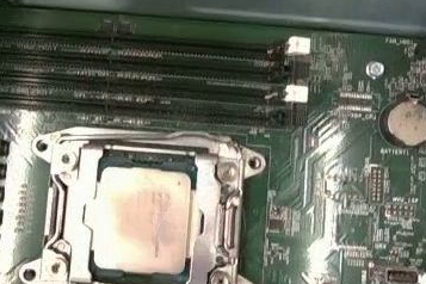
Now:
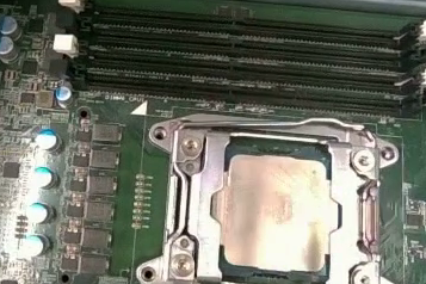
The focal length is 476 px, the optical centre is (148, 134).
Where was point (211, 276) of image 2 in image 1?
[82, 277]
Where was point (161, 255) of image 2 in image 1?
[40, 258]
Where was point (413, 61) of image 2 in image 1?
[280, 76]
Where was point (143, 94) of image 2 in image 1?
[28, 108]
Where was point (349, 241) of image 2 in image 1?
[209, 246]
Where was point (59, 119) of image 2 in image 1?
out of view
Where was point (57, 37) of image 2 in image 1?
out of view
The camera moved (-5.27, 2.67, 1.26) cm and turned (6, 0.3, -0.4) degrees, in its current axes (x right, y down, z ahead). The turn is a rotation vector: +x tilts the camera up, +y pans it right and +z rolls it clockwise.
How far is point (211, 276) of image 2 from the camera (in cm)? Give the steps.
Same point in image 1: (82, 277)
Lens distortion: small
Without the rotation = (82, 277) rotated by (-6, -0.3, 0.4) degrees = (76, 333)
Parallax in x = 76 − 211 = -135 px
Pixels from centre = 76 − 148 = -72 px
Depth = (focal length × move right − pixels from centre × move ahead) ÷ parallax = (476 × (-5.27) − (-72) × 1.26) ÷ (-135) = (-2508.52 − (-90.72)) ÷ (-135) = -2417.8 ÷ (-135) = 17.9 cm
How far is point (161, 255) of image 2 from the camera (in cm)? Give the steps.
Same point in image 1: (40, 258)
Lens distortion: small
Without the rotation = (40, 258) rotated by (-6, -0.3, 0.4) degrees = (33, 312)
Parallax in x = 33 − 161 = -128 px
Pixels from centre = 33 − 148 = -115 px
Depth = (focal length × move right − pixels from centre × move ahead) ÷ parallax = (476 × (-5.27) − (-115) × 1.26) ÷ (-128) = (-2508.52 − (-144.9)) ÷ (-128) = -2363.62 ÷ (-128) = 18.5 cm
